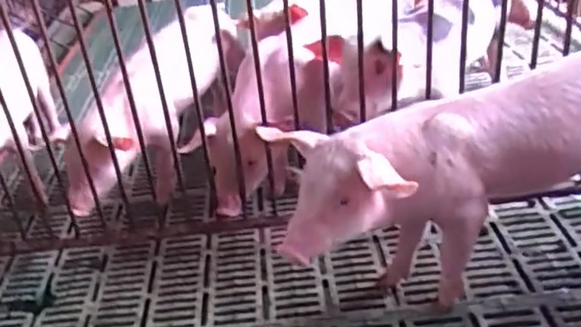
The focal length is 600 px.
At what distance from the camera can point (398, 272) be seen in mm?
1002

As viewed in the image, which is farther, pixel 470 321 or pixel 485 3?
pixel 485 3

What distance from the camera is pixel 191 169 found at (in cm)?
125.4

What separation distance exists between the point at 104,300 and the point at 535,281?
28.22 inches

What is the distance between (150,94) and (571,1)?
3.600ft

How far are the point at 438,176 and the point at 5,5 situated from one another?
75.9 centimetres

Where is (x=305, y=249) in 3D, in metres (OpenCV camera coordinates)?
(0.016, 0.106, 0.748)

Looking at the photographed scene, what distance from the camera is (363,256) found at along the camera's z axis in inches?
41.70

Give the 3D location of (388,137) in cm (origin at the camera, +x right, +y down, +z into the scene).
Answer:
(12.2, -3.4, 78.6)

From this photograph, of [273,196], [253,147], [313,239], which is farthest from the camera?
[273,196]

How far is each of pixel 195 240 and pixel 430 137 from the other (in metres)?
0.529

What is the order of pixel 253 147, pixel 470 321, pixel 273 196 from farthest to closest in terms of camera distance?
pixel 273 196 > pixel 253 147 > pixel 470 321

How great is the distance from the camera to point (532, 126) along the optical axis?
0.792 m

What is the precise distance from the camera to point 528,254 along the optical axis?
1.029 meters

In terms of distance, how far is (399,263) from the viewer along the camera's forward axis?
39.65 inches

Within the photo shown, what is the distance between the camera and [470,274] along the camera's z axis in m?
0.987

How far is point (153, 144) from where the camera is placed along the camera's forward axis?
1182mm

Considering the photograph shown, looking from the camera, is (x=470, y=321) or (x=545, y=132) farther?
(x=470, y=321)

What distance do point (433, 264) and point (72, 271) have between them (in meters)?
0.665

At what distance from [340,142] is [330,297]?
336 mm

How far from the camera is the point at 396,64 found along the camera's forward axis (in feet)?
3.123

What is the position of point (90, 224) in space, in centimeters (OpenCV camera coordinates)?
(-38.5, 11.8, 111.2)

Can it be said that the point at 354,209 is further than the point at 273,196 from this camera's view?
No
